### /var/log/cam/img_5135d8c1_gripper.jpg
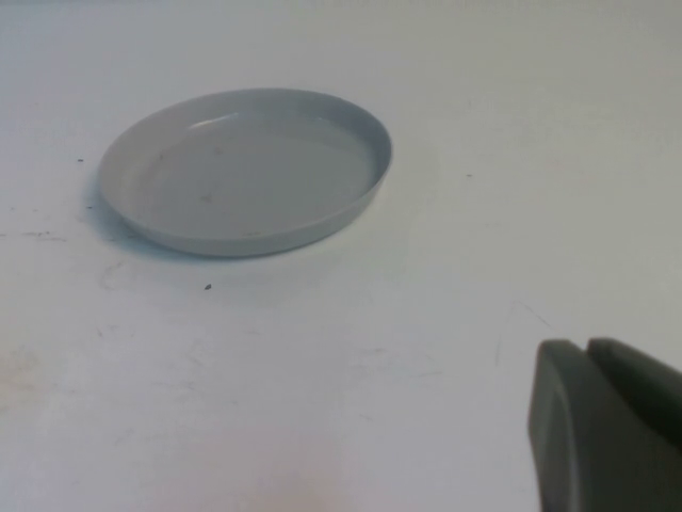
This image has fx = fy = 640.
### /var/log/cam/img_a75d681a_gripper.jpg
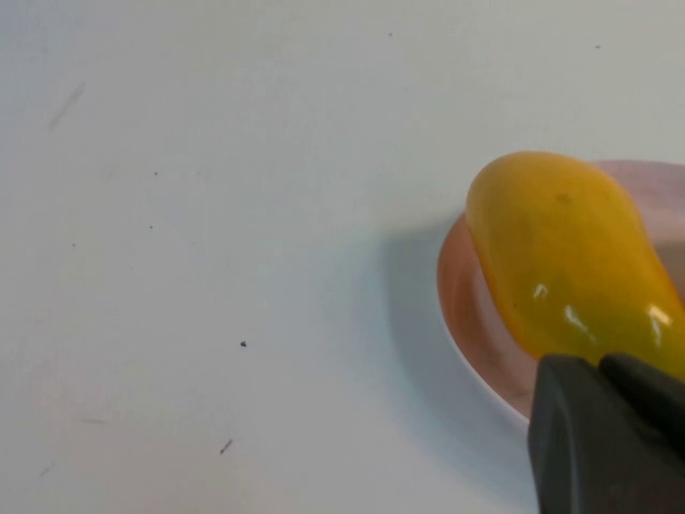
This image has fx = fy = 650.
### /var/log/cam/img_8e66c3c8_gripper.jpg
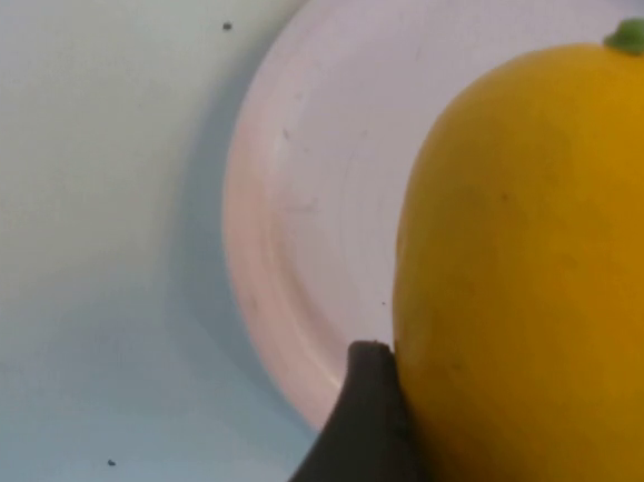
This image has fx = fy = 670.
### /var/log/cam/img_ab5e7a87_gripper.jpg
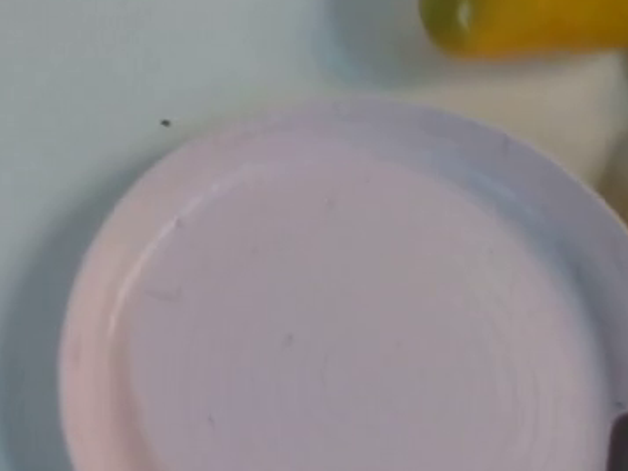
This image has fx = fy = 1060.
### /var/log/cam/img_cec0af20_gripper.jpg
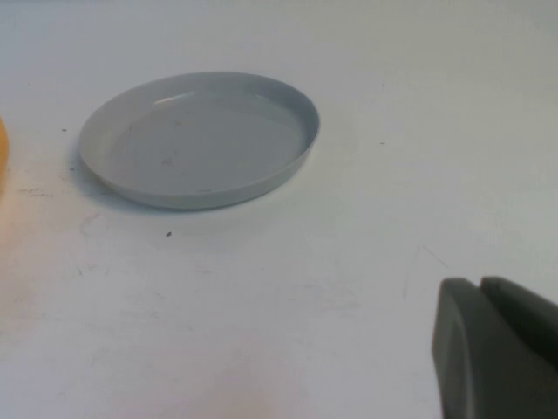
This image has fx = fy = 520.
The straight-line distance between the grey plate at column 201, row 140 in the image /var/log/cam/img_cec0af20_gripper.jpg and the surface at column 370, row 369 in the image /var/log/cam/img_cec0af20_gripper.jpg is 0.236 m.
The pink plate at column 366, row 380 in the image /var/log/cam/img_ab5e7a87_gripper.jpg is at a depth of 0.321 m.
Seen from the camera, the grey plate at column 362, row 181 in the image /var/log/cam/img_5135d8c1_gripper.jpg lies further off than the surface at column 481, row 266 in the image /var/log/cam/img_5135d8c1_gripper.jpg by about 0.058 m.
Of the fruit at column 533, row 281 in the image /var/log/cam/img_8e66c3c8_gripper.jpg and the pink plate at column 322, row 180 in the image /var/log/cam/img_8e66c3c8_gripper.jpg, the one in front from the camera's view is the fruit.
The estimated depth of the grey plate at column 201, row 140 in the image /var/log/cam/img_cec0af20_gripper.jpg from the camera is 0.423 m.
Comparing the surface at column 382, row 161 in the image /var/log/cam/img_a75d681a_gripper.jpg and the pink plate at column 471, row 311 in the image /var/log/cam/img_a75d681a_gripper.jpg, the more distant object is the surface at column 382, row 161 in the image /var/log/cam/img_a75d681a_gripper.jpg.
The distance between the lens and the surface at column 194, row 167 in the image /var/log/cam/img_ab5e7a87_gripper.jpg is 0.338 m.
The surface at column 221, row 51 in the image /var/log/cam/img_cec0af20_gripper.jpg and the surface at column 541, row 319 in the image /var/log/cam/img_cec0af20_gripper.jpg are 0.512 m apart.
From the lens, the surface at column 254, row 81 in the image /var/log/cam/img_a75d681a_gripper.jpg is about 0.464 m away.
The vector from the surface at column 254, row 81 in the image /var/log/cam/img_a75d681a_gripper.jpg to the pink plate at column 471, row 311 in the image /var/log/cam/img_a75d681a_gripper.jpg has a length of 0.264 m.
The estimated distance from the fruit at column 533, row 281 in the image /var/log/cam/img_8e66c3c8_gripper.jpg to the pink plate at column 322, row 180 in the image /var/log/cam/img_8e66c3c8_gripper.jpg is 0.144 m.
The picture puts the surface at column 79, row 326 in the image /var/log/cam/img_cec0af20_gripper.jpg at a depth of 0.285 m.
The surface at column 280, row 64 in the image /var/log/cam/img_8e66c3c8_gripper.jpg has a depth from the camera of 0.213 m.
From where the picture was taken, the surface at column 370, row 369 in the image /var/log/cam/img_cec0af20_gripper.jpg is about 0.264 m away.
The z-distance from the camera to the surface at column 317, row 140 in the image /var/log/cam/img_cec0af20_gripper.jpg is 0.423 m.
